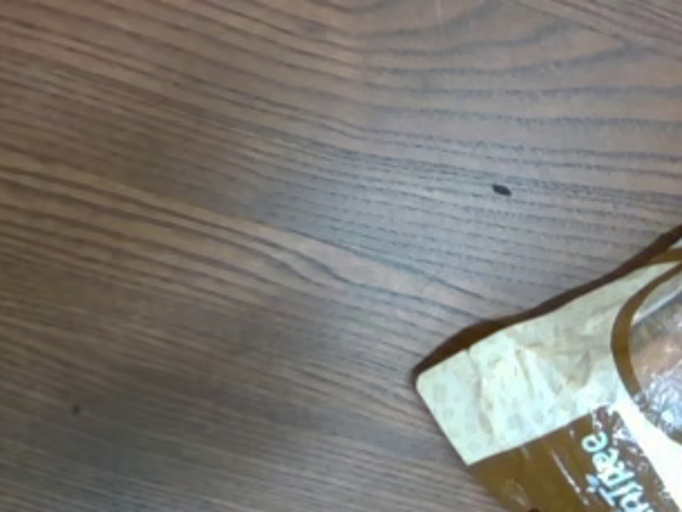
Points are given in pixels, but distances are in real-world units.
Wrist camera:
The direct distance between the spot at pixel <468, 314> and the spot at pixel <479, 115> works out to 8.7 cm.
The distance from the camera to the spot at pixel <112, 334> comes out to 30.5 cm.
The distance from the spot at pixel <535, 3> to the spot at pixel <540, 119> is 5.0 cm.
